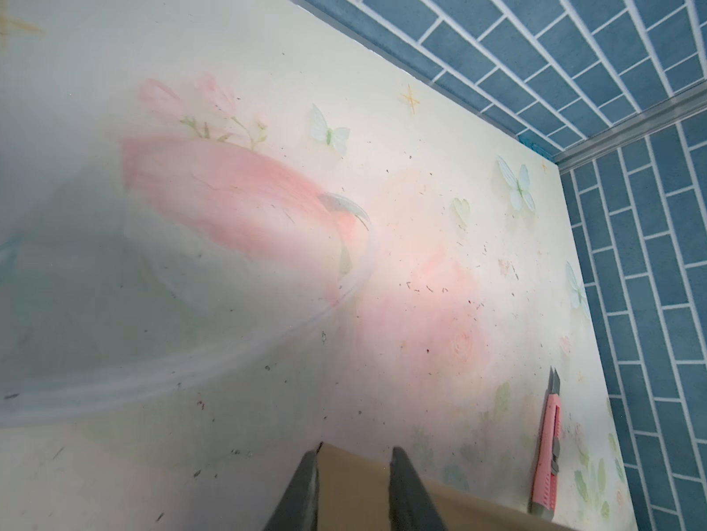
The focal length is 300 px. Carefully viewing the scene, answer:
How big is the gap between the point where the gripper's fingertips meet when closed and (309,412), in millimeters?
124

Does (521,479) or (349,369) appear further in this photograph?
(521,479)

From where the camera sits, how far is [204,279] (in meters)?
0.19

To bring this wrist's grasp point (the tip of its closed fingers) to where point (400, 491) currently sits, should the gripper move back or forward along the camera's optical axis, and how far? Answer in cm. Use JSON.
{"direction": "back", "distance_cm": 1.9}

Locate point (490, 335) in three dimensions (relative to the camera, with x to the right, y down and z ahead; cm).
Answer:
(16.8, 8.2, 36.1)

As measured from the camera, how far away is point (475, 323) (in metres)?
0.35

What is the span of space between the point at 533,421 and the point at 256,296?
1.272 ft

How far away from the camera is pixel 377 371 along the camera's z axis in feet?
0.81

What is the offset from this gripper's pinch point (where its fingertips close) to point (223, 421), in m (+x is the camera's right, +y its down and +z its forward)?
(-0.077, 0.029, 0.082)

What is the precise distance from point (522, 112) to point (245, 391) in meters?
0.60

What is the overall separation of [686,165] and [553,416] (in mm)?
512

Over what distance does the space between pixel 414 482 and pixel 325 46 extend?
13.41 inches

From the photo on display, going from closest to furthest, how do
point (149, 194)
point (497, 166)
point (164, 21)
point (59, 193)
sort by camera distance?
point (59, 193) < point (149, 194) < point (164, 21) < point (497, 166)

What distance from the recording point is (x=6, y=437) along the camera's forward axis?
0.12 metres

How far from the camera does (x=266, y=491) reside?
174 millimetres

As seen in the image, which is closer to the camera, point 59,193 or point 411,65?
point 59,193

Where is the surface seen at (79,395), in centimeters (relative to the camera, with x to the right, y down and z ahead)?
(-13.3, 5.9, 13.9)

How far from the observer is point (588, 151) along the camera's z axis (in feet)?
2.15

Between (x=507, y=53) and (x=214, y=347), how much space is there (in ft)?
1.60

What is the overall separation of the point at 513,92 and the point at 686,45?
0.731 ft

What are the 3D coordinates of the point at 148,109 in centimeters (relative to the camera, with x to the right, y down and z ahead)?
(-12.8, -9.0, 19.3)

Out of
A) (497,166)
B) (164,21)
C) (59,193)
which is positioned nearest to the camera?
(59,193)

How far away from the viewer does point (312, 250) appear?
0.24 metres

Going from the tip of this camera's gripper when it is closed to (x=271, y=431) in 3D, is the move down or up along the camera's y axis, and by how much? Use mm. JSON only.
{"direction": "down", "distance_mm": 42}

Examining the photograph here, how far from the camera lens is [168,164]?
0.628ft

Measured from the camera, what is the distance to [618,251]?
0.62 m
